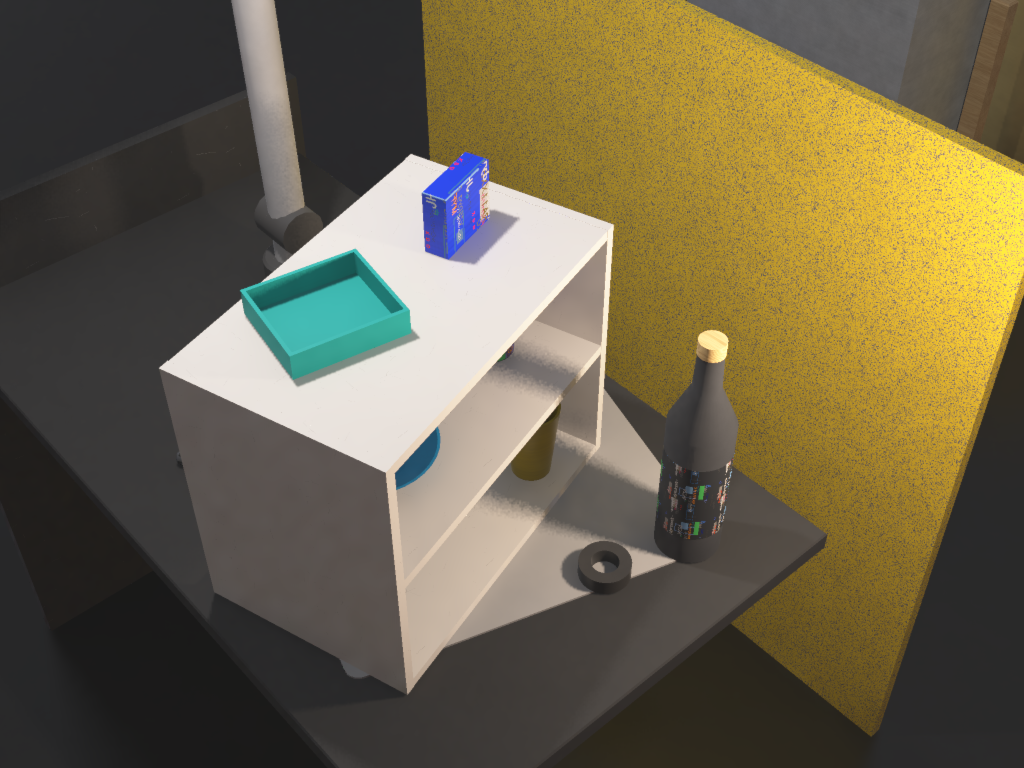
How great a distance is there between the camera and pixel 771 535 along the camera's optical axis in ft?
5.083

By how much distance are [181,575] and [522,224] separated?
54.8cm

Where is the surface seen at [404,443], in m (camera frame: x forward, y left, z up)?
(1.186, 0.095, -0.053)

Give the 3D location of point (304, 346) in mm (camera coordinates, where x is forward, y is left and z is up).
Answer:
(1276, 197, 36)

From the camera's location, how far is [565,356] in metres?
1.511

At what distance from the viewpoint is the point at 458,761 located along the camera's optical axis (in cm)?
133.6

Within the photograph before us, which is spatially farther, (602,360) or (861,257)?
(861,257)

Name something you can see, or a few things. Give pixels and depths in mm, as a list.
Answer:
- bottle [697,459]: 1402 mm
- box [456,205]: 1351 mm

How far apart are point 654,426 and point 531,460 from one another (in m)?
0.198

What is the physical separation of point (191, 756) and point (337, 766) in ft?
2.938

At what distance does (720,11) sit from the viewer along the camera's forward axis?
10.733ft

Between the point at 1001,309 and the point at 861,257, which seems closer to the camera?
the point at 1001,309

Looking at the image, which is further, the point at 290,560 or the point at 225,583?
the point at 225,583

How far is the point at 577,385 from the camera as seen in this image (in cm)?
158.6

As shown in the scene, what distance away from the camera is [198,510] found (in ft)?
4.560

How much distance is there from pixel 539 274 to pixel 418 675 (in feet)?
1.425

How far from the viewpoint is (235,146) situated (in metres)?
2.035

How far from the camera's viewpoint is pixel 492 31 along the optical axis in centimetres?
205.7
